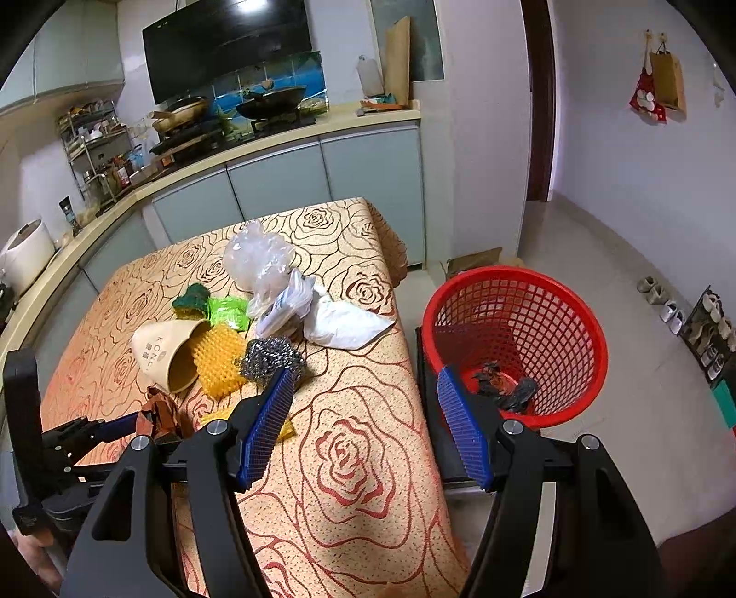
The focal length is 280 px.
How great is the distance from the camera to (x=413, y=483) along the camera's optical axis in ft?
0.538

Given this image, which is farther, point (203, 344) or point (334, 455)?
point (203, 344)

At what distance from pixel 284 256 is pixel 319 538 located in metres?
0.273

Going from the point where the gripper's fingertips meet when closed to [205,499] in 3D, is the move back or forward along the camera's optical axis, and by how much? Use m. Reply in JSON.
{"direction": "back", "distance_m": 0.083}

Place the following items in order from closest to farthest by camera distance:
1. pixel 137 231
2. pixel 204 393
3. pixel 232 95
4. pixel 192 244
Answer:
pixel 204 393
pixel 192 244
pixel 137 231
pixel 232 95

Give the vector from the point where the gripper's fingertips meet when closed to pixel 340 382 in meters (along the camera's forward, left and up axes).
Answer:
(0.106, 0.022, -0.032)

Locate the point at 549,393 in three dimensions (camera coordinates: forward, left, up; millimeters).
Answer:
(306, -245, -122)

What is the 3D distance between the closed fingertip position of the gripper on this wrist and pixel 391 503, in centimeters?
10.3

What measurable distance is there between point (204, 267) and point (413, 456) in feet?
1.381

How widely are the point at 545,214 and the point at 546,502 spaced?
1.891 metres

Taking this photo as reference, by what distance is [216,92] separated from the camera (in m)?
1.023

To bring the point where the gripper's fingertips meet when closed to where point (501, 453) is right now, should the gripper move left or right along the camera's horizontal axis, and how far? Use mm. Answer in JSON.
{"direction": "right", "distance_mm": 38}

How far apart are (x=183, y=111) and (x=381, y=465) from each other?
1.345 m

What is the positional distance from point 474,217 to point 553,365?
2.436ft

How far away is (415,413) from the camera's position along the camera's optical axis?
0.669 ft

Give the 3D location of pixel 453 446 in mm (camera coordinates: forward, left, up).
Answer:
(345, -122, -201)

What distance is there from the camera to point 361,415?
20.9 centimetres

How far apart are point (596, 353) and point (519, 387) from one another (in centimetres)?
13.0

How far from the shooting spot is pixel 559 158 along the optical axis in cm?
161.9

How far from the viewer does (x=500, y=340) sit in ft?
1.249

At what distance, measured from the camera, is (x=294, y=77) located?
1.088m

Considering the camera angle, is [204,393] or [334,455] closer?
[334,455]

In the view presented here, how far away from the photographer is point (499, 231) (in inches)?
38.82

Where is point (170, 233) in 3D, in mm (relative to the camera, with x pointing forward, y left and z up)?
(969, 824, 291)

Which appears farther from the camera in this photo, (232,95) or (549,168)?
(549,168)

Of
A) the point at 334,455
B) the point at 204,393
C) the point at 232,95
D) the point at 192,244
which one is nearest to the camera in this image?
the point at 334,455

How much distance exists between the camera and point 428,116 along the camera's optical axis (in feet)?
2.697
